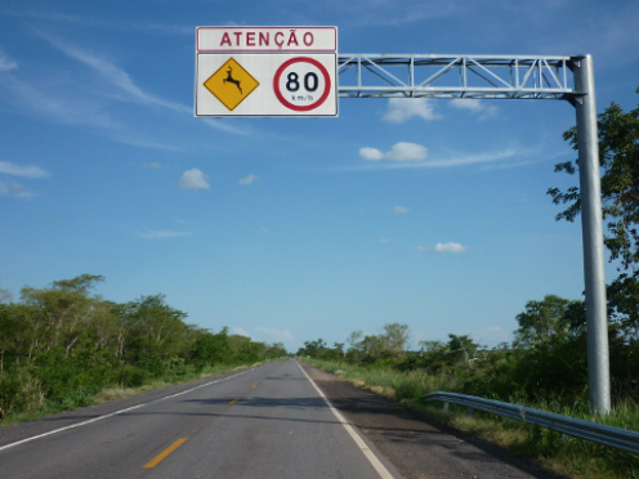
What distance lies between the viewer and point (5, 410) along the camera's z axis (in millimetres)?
20492

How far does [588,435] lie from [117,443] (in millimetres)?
8203

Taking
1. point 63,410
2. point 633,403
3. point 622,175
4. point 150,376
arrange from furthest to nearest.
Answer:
point 150,376
point 63,410
point 622,175
point 633,403

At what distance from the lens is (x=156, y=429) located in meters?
12.9

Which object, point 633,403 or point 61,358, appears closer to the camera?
point 633,403

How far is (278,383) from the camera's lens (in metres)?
34.0

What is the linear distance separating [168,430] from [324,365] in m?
64.3

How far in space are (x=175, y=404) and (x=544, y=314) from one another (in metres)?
43.3

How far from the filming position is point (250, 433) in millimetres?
11974

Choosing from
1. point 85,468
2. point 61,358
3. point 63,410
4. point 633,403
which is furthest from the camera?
point 61,358

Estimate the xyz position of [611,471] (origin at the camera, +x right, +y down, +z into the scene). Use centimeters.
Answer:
(393, 313, 754)

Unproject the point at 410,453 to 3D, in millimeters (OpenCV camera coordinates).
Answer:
(1517, 3578, 9431)

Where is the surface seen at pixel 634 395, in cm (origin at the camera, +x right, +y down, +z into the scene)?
(708, 352, 1262)

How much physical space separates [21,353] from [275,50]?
4994cm

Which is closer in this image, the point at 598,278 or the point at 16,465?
the point at 16,465

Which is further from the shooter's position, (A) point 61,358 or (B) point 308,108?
(A) point 61,358

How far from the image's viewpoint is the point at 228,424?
44.5ft

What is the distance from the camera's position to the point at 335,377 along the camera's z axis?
138ft

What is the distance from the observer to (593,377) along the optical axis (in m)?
10.6

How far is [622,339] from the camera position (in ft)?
45.5

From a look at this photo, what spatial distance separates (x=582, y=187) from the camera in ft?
36.6

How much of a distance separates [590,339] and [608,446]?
11.4 ft

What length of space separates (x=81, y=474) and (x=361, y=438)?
17.3ft
